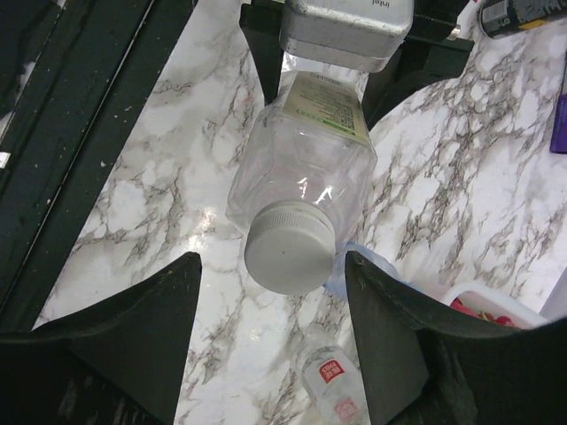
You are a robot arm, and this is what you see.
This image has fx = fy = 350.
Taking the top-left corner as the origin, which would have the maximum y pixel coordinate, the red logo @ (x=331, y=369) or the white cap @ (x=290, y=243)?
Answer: the red logo
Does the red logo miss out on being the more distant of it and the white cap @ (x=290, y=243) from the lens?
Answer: no
